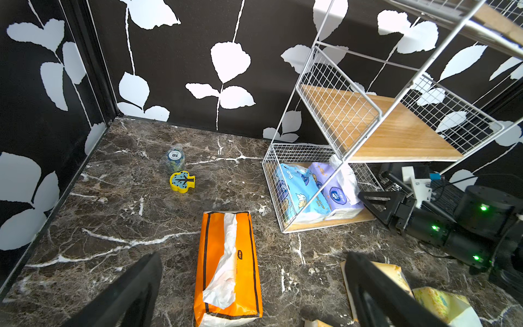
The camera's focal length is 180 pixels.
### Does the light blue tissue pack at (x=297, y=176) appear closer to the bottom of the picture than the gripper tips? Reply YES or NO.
NO

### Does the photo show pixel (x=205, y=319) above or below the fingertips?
Below

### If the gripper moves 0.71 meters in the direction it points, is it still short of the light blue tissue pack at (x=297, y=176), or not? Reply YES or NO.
NO

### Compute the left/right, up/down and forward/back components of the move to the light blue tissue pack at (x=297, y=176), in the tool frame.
Right: 9.9 centimeters, down: 15.2 centimeters, forward: 32.2 centimeters

